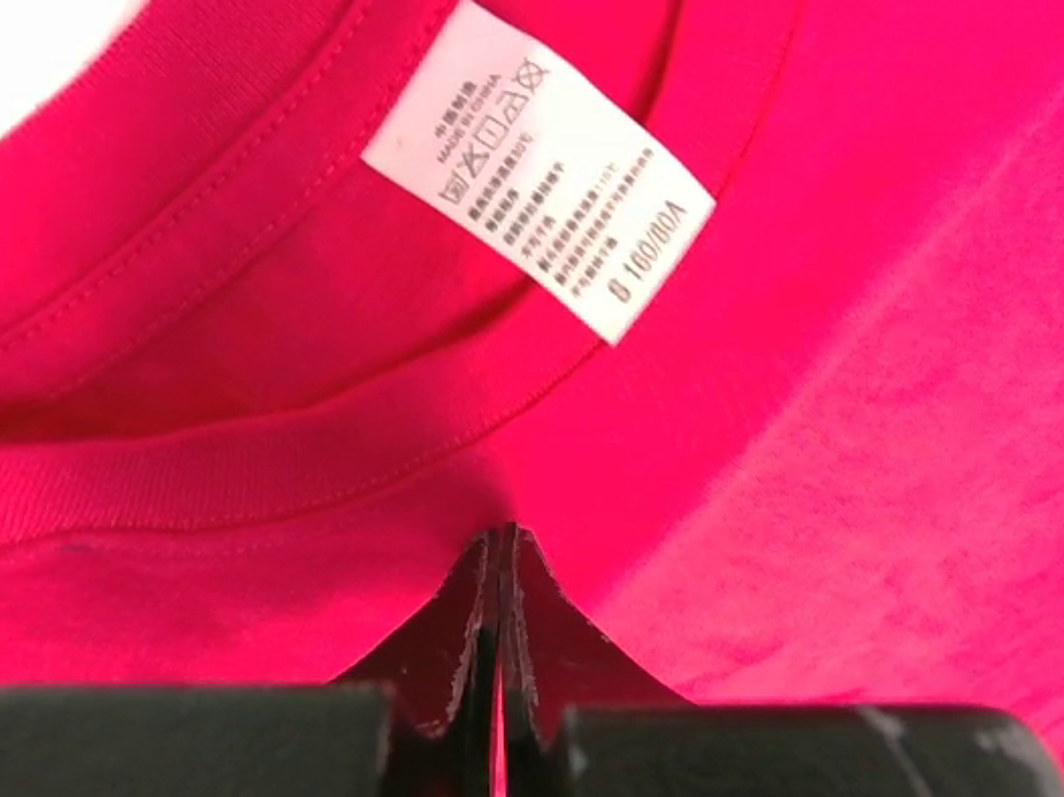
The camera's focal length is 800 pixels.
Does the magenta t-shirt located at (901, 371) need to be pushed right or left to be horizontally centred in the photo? Left
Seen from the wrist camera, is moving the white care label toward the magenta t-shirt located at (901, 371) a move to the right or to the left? Right
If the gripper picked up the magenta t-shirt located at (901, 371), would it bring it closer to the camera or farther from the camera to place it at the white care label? Closer
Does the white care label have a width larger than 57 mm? No
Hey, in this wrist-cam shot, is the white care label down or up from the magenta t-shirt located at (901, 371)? Up
